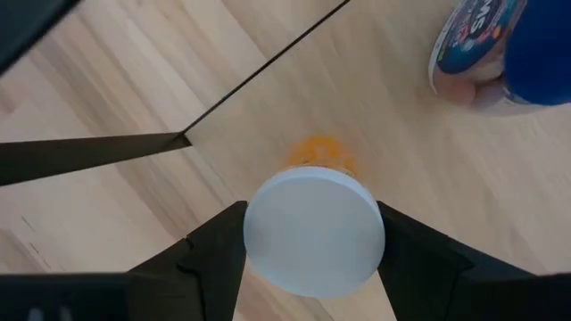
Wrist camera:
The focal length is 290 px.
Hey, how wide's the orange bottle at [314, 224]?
about 4.4 centimetres
